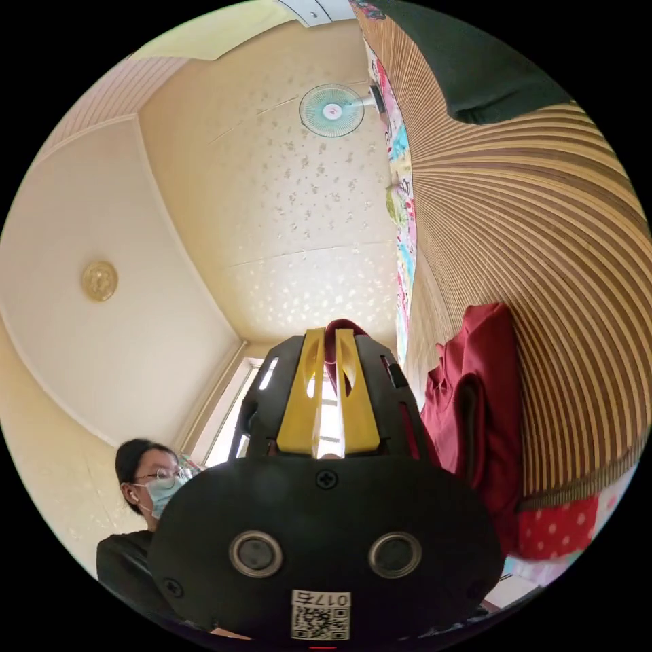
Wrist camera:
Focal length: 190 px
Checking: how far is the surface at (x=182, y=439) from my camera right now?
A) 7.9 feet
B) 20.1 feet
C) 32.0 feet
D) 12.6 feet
A
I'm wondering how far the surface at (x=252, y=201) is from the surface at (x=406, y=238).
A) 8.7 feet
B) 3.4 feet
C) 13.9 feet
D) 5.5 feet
D
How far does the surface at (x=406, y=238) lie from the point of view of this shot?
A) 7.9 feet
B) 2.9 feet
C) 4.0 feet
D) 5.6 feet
C
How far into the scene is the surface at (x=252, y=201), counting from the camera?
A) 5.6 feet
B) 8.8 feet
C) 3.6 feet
A
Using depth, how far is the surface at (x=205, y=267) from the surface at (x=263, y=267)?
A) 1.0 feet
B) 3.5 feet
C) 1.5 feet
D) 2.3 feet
B
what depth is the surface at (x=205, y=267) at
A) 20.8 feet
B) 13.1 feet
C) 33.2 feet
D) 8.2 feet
D
